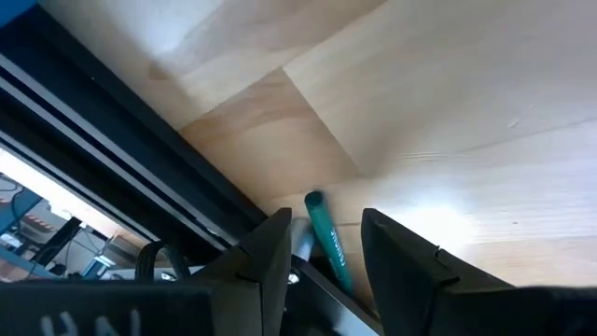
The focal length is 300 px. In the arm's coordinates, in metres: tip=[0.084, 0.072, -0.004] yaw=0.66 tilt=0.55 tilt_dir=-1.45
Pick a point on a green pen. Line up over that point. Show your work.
Green pen: pixel (326, 245)
Going straight down, the gripper lands at: (334, 207)
Error right in the picture ≈ -0.001 m
Error up in the picture ≈ -0.021 m
Picture right, in the arm's axes = (cos(yaw), sin(yaw)) = (cos(0.66), sin(0.66)) = (0.790, 0.613)
Picture up, in the arm's axes = (-sin(yaw), cos(yaw)) = (-0.613, 0.790)
Move = error right · picture right + error up · picture up = -0.001 · (0.790, 0.613) + (-0.021) · (-0.613, 0.790) = (0.012, -0.017) m
Target = tip + move = (0.084, 0.072) + (0.012, -0.017) = (0.096, 0.055) m
Length of the move = √(0.012² + (-0.017)²) = 0.021 m
Lined up before the move (within 0.02 m)? 0.021 ≥ 0.02, so no
